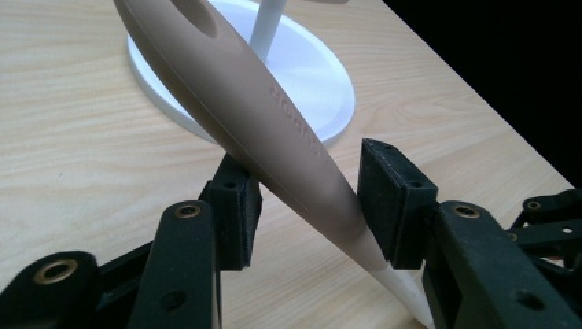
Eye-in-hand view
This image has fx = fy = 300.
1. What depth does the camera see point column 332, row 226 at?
4.0 in
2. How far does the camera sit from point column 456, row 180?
12.1 in
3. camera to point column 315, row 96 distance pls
11.0 in
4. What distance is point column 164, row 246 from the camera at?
2.4 in
